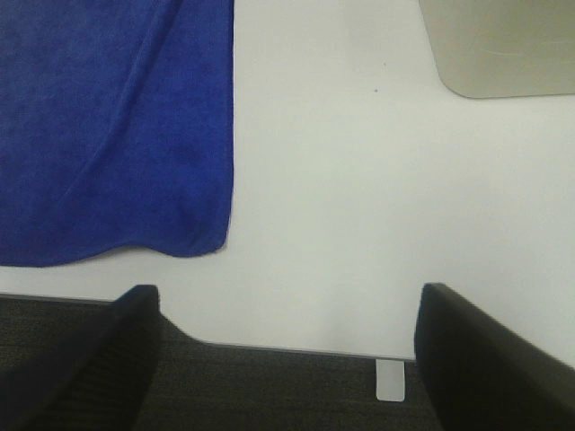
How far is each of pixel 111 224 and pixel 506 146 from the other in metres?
0.34

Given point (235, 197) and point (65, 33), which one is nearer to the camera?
point (235, 197)

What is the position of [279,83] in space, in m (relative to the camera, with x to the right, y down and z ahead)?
(-0.007, -0.111, 0.430)

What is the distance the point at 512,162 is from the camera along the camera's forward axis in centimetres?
38.8

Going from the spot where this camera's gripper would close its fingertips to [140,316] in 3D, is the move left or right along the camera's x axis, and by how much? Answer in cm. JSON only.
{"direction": "left", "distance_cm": 3.4}

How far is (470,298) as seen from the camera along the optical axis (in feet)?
1.10

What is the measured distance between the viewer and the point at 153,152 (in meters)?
0.39

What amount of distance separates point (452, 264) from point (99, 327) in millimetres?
304

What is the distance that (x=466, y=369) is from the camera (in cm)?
9.4

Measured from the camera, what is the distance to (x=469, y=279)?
1.119ft

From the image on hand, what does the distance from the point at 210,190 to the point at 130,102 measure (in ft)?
0.40

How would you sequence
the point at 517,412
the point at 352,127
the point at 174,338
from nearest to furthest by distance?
the point at 517,412 < the point at 174,338 < the point at 352,127

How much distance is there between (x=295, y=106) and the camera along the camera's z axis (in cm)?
41.8

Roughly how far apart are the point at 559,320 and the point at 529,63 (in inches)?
8.07

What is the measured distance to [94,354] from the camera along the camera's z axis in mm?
83

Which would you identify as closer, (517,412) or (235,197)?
(517,412)

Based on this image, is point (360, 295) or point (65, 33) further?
point (65, 33)

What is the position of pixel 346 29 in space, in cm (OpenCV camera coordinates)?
(6.0, -17.4, 45.9)

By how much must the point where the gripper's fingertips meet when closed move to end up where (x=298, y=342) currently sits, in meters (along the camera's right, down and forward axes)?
(0.008, 0.071, 0.201)

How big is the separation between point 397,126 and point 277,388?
962mm

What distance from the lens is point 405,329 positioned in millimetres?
325

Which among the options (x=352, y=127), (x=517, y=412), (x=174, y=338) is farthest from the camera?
(x=352, y=127)

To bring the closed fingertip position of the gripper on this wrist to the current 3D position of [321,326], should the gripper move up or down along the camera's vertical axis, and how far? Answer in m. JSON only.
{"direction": "down", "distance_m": 0.061}

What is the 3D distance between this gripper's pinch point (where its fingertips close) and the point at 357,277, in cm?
23.0

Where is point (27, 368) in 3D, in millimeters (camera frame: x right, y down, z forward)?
(-45, 29, 79)

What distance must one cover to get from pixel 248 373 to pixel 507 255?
3.223 feet

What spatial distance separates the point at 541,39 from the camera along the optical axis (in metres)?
0.35
